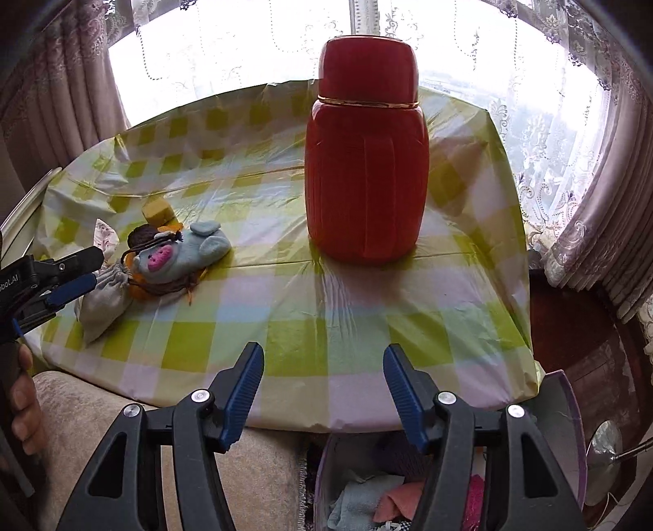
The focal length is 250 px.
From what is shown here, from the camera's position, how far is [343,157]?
18.8 cm

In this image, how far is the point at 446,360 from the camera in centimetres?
19.7

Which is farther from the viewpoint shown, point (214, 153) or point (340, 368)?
point (214, 153)

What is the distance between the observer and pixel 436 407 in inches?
2.76

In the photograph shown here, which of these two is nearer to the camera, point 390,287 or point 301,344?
point 301,344

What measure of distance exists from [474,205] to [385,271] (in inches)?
6.09

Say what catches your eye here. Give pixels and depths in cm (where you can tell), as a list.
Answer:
- beige cushion [101,400]
- pig pouch [179,253]: 26.5 cm
- tall red thermos [367,163]: 16.6 cm

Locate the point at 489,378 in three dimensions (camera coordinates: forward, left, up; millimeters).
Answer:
(179, -152, -87)

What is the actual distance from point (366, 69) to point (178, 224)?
34.7cm

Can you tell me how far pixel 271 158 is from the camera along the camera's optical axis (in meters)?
0.469

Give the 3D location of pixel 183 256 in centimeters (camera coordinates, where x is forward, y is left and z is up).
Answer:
(26.6, 16.5, 3.1)

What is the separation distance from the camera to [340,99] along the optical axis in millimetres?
166

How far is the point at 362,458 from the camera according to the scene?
23.8cm

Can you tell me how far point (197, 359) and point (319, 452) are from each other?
0.143 metres

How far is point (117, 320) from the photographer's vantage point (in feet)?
0.802

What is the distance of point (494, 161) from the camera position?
8.91 inches

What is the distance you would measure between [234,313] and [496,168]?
34.5 cm

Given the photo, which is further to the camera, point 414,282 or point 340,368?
point 414,282
